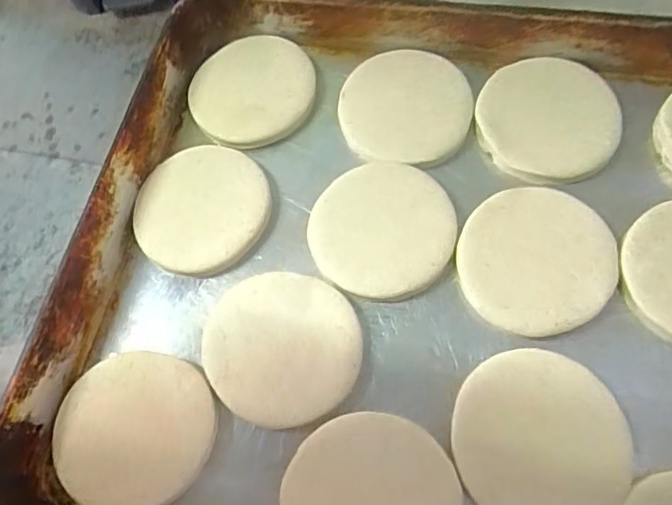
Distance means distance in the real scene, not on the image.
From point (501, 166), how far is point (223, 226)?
20.7cm

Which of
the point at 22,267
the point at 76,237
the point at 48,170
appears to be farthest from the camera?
the point at 48,170

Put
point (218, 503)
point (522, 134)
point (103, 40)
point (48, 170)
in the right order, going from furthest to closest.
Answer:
point (103, 40)
point (48, 170)
point (522, 134)
point (218, 503)

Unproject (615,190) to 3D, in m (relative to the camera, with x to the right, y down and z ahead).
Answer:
(0.199, -0.044, 0.411)

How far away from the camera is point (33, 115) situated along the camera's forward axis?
1.16 meters

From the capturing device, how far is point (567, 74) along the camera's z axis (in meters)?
0.45

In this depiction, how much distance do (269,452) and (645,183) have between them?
0.32 meters

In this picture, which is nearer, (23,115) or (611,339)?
(611,339)

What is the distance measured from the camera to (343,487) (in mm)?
330

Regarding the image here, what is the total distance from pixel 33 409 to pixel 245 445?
133 mm

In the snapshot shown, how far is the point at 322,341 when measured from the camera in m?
0.36

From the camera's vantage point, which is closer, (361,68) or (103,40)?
(361,68)

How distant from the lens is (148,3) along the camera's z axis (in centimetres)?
131.2

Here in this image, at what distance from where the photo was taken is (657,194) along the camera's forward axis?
0.41 m

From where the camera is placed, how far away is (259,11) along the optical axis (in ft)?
1.54

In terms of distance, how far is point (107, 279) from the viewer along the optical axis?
0.40m

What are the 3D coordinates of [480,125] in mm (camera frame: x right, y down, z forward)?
(110, -97, 436)

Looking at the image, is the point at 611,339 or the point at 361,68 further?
the point at 361,68

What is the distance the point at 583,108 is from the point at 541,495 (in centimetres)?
27.1

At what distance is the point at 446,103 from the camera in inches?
17.37

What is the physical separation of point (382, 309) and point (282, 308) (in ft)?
0.22

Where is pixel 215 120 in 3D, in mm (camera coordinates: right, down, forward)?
(-94, -103, 443)

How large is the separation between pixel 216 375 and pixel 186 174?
0.16m
